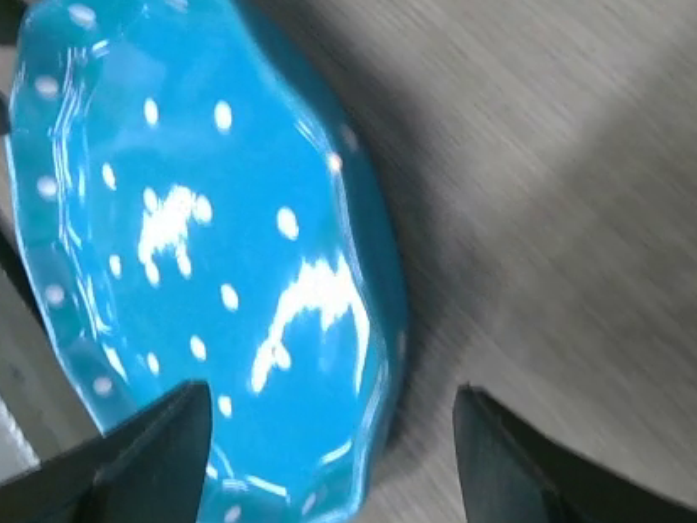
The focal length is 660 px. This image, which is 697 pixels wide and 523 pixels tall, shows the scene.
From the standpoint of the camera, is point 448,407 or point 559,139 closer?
point 559,139

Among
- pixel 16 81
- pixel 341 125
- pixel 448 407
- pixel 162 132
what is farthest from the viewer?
pixel 16 81

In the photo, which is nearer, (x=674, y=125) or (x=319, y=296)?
(x=674, y=125)

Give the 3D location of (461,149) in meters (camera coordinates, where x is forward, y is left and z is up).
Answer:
(0.157, -0.026, 0.026)

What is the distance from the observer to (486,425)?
0.371 ft

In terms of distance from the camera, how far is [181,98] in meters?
0.205

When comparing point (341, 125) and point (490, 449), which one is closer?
point (490, 449)

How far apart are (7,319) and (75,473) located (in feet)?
1.089

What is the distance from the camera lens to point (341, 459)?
19.7 cm

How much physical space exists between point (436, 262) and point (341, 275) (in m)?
0.027

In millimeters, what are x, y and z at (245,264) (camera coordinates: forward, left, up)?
(207, 32, -1)

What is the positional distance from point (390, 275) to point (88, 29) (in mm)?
132

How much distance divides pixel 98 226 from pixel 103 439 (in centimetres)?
17.4

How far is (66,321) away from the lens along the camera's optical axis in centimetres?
28.3

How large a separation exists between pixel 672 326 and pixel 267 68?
0.106m

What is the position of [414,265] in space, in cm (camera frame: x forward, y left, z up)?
(17.5, -1.7, -0.1)

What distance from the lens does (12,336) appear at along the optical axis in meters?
0.382

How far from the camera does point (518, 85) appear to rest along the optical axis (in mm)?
144

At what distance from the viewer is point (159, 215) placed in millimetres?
231

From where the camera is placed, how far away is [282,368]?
0.682 ft

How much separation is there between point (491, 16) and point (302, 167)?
0.061 metres

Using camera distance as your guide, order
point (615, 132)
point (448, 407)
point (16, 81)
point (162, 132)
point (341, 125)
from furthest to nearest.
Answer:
1. point (16, 81)
2. point (162, 132)
3. point (448, 407)
4. point (341, 125)
5. point (615, 132)

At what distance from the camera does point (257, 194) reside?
0.194m
